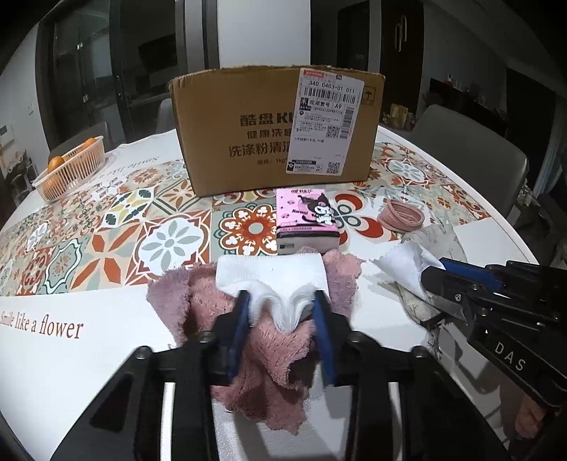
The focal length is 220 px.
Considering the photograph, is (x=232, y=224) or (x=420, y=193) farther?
(x=420, y=193)

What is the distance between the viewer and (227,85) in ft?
0.536

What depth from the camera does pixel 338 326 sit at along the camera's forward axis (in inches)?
3.38

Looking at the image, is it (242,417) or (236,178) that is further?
(236,178)

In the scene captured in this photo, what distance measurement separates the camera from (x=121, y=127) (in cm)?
113.9

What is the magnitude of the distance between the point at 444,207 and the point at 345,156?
162 millimetres

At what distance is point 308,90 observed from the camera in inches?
7.06

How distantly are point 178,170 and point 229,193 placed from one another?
0.141 metres

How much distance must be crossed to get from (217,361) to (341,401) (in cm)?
8.5

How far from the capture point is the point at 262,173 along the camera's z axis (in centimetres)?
24.4

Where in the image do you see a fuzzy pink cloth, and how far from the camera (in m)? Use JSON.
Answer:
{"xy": [265, 355], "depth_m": 0.103}

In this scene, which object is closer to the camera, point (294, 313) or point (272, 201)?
point (294, 313)

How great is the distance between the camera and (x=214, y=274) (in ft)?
0.496

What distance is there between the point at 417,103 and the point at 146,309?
314.4 cm

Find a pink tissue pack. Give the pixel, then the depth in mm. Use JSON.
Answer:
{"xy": [307, 219], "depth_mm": 176}

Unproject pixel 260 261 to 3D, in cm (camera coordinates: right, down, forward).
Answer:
(-1.4, 1.4, 15.2)

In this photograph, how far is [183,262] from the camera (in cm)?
18.1

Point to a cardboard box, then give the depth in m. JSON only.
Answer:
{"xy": [276, 127], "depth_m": 0.205}

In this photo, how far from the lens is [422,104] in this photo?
75.06 inches

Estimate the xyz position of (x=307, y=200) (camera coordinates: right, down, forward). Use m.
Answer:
(0.024, -0.037, 0.195)
